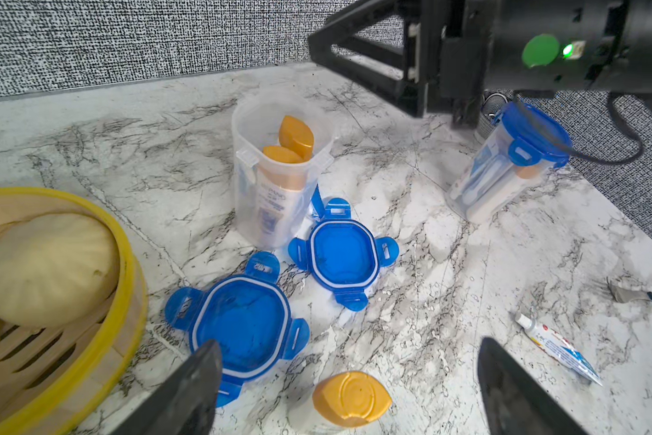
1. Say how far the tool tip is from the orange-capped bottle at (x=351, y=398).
Something like 92 mm.
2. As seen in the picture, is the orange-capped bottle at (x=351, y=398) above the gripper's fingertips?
No.
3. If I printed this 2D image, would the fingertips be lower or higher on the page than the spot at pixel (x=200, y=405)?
In the 2D image, the fingertips appear higher than the spot at pixel (x=200, y=405).
